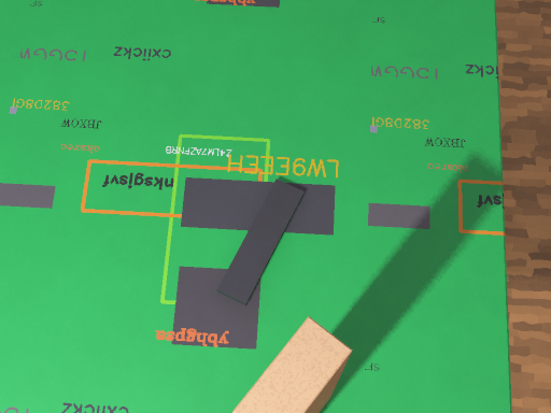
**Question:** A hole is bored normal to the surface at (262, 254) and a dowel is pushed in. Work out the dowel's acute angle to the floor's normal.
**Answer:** Around 0°.

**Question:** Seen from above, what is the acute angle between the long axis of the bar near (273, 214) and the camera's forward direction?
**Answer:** Around 27°.

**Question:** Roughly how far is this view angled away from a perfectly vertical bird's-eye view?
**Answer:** Around 20°.

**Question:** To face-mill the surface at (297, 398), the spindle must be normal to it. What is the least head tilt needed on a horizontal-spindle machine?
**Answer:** Around 90°.

